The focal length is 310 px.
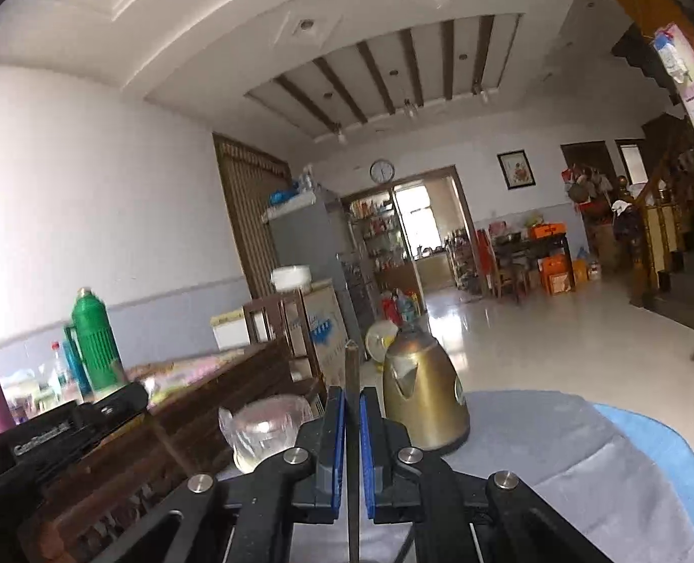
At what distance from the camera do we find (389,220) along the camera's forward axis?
4768 mm

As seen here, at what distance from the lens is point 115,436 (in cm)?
38.4

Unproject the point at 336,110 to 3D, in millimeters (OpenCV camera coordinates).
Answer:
(-127, -2091, 3350)

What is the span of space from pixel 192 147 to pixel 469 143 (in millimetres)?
3819

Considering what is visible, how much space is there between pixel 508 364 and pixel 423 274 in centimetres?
305.2

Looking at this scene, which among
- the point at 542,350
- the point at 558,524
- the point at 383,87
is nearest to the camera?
the point at 558,524

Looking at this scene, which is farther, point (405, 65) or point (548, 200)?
point (548, 200)

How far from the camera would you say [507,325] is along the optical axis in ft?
9.448

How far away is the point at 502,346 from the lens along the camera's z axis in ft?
7.812

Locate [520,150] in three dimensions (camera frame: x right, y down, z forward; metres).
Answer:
(2.660, -2.097, 3.958)

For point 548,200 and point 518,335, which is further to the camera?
point 548,200

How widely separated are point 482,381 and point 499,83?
3.719 meters

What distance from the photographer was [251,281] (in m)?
2.689

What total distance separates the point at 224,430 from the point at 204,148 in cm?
269.1

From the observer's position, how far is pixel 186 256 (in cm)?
199.1

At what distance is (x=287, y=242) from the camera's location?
3.120m

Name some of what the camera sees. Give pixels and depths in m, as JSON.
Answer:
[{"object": "whole kettle", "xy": [424, 401], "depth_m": 0.469}]

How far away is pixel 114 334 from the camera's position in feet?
4.238
